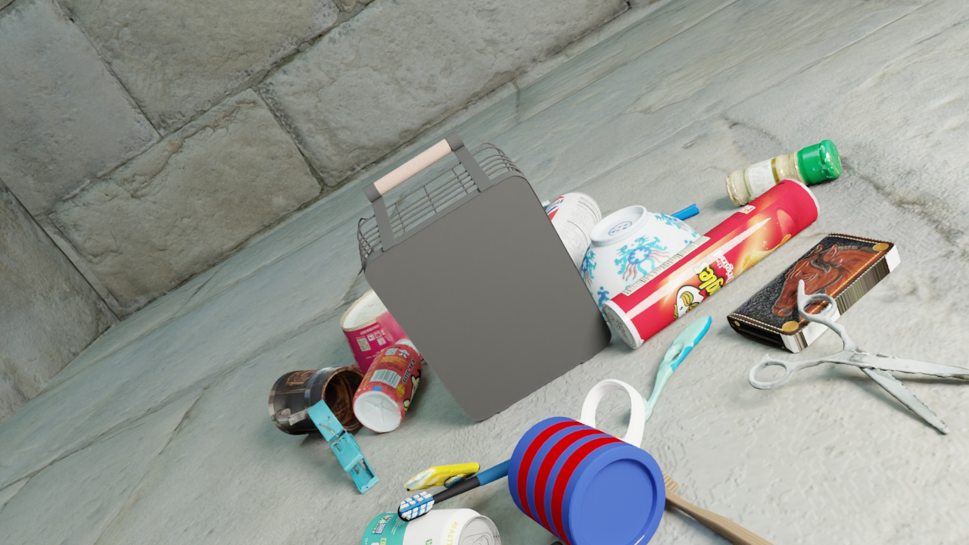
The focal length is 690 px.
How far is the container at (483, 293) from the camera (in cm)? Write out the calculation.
Edges: (405, 162), (544, 385)
Real size parallel to the image plane ~ 25.6 cm
Size in the image = sqrt((544 - 405)**2 + (385 - 162)**2) = 263 px
Distance from the camera = focal length * real size / size in the image = 690 * 25.6 / 263 = 67.2 cm
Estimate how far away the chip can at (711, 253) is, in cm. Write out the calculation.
Edges: (613, 331), (811, 191)
Real size parallel to the image plane ~ 22.6 cm
Size in the image = sqrt((811 - 613)**2 + (331 - 191)**2) = 242 px
Distance from the camera = focal length * real size / size in the image = 690 * 22.6 / 242 = 64.4 cm
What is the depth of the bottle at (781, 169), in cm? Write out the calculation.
Edges: (726, 188), (839, 156)
Real size parallel to the image plane ~ 12.5 cm
Size in the image = sqrt((839 - 726)**2 + (188 - 156)**2) = 117 px
Distance from the camera = focal length * real size / size in the image = 690 * 12.5 / 117 = 73.7 cm
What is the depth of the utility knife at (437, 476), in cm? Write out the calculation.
Edges: (407, 481), (476, 473)
Real size parallel to the image plane ~ 5.4 cm
Size in the image = sqrt((476 - 407)**2 + (481 - 473)**2) = 69 px
Distance from the camera = focal length * real size / size in the image = 690 * 5.4 / 69 = 54.0 cm
